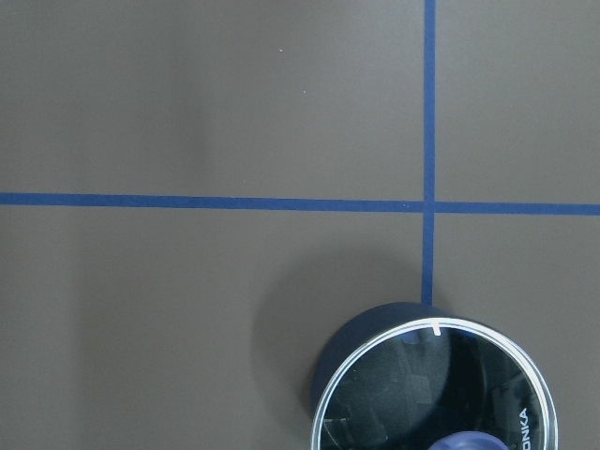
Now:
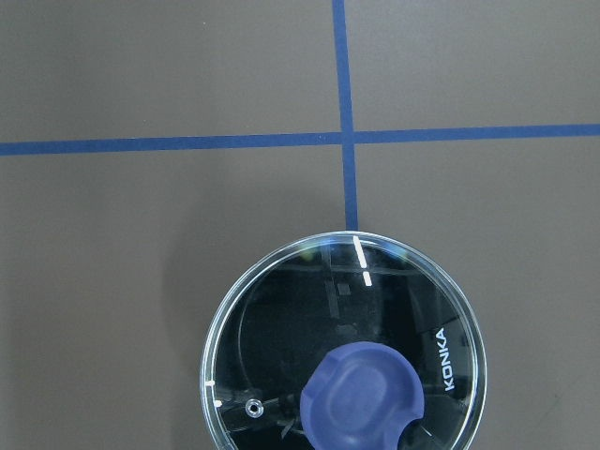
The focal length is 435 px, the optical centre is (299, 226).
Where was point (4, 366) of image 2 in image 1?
[103, 399]
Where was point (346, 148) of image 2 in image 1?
[427, 217]
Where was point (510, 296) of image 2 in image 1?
[564, 361]
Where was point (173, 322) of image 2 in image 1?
[260, 367]
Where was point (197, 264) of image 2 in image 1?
[284, 317]
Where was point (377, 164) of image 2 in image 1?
[454, 234]
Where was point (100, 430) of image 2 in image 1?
out of view
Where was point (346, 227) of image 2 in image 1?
[421, 293]
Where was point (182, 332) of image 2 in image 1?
[267, 377]
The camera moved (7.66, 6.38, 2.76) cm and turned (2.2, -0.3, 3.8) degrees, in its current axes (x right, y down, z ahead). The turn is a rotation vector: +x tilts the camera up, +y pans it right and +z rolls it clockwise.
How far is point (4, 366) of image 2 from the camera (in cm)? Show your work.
Same point in image 1: (103, 399)
Lens distortion: small
With the camera's turn undone = (103, 399) rotated by (-2.2, 0.3, -3.8) degrees = (115, 431)
Disparity in x = 115 − 4 = 111 px
Pixels from centre = 115 − 299 = -184 px
Depth = (focal length × move right − pixels from centre × move ahead) ÷ disparity = (435 × 7.66 − (-184) × 2.76) ÷ 111 = (3332.1 − (-507.84)) ÷ 111 = 3839.94 ÷ 111 = 34.6 cm
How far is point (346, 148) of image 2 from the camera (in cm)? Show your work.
Same point in image 1: (427, 217)
Lens distortion: small
With the camera's turn undone = (427, 217) rotated by (-2.2, 0.3, -3.8) degrees = (429, 225)
Disparity in x = 429 − 346 = 83 px
Pixels from centre = 429 − 299 = 130 px
Depth = (focal length × move right − pixels from centre × move ahead) ÷ disparity = (435 × 7.66 − 130 × 2.76) ÷ 83 = (3332.1 − 358.8) ÷ 83 = 2973.3 ÷ 83 = 35.8 cm
